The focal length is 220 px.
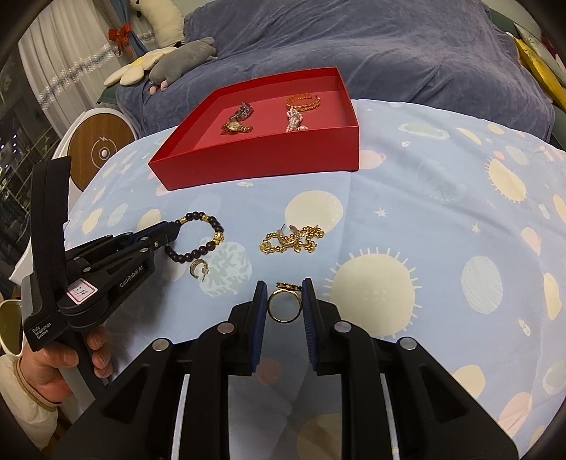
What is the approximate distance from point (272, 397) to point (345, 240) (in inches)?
4.89

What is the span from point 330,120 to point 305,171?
4.56 inches

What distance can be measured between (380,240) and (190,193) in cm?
21.1

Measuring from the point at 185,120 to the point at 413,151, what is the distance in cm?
31.5

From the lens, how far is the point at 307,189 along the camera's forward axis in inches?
7.90

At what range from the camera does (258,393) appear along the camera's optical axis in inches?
4.33

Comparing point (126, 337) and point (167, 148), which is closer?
point (126, 337)

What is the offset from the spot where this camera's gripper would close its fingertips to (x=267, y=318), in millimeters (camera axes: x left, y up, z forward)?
(12, -24, 12)

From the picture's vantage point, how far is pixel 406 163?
188 mm

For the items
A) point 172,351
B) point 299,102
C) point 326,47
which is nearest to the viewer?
point 172,351

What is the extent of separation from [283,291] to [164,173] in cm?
20.0

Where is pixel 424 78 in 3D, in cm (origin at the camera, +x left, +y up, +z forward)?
(-47.5, 50.9, 48.0)

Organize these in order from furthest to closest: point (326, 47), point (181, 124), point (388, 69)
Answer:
point (326, 47)
point (388, 69)
point (181, 124)

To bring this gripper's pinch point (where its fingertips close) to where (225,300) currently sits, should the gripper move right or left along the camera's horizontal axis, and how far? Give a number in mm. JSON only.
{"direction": "left", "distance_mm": 45}

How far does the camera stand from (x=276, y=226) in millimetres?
185

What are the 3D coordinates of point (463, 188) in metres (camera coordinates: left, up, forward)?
(-0.174, 0.040, 0.154)

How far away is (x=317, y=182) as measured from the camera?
0.203m

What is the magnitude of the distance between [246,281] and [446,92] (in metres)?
0.840

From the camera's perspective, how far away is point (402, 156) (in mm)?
194

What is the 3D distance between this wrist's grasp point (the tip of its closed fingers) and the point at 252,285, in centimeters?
3.8

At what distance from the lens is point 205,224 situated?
0.205 meters

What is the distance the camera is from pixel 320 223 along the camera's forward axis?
0.176 meters

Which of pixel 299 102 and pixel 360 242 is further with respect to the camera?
pixel 299 102

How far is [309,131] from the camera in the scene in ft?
0.562

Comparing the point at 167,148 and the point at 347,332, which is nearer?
the point at 347,332

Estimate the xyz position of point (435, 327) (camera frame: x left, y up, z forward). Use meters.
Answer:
(-0.101, -0.065, 0.107)

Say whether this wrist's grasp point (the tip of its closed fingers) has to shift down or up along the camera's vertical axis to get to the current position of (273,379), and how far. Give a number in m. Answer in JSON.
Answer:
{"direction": "down", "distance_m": 0.059}
